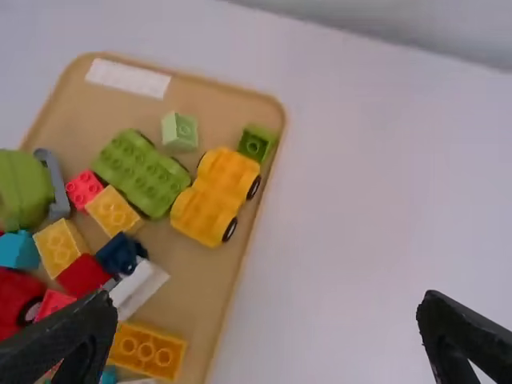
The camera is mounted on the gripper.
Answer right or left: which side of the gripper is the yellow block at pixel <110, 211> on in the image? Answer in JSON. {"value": "left"}
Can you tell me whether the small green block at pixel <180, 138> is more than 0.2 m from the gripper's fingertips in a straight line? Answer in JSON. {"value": true}
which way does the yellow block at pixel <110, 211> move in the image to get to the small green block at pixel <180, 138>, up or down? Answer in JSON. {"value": "up"}
